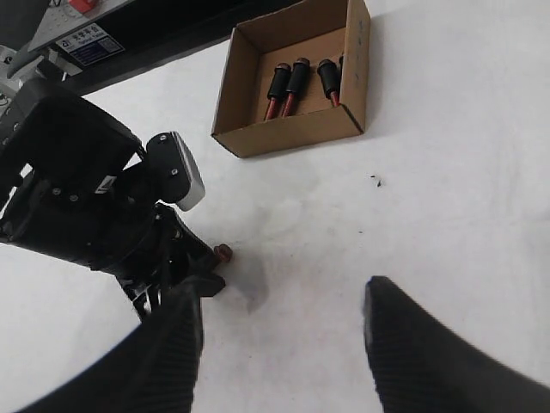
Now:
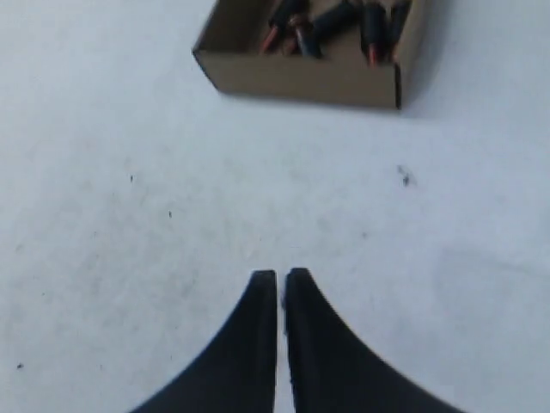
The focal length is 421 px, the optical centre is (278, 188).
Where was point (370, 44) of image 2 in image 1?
[331, 92]
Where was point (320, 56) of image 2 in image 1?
[301, 111]
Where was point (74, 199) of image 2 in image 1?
hidden
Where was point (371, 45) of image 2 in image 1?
[332, 93]
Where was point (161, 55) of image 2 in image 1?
[192, 143]
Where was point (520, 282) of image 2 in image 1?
[471, 233]
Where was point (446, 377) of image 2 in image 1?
[434, 312]
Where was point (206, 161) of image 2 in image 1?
[242, 210]
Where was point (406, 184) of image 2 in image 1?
[379, 187]
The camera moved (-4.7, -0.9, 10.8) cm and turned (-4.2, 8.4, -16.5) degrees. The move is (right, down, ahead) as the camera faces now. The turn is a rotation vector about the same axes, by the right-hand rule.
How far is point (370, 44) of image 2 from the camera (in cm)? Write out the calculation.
Match in image 1: (331, 92)
Lens distortion: small
With the camera's turn undone = (331, 92) rotated by (4.2, -8.4, 16.5) degrees = (300, 71)
Parallax in x = 300 − 370 = -70 px
Pixels from centre = 300 − 278 = 22 px
Depth = (focal length × move right − pixels from centre × move ahead) / parallax = (421 × (-4.7) − 22 × 10.8) / (-70) = (-1978.7 − 237.6) / (-70) = -2216.3 / (-70) = 31.7 cm
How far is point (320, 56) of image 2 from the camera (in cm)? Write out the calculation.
Match in image 1: (301, 111)
Lens distortion: small
With the camera's turn undone = (301, 111) rotated by (4.2, -8.4, 16.5) degrees = (266, 80)
Parallax in x = 266 − 320 = -54 px
Pixels from centre = 266 − 278 = -12 px
Depth = (focal length × move right − pixels from centre × move ahead) / parallax = (421 × (-4.7) − (-12) × 10.8) / (-54) = (-1978.7 − (-129.6)) / (-54) = -1849.1 / (-54) = 34.2 cm
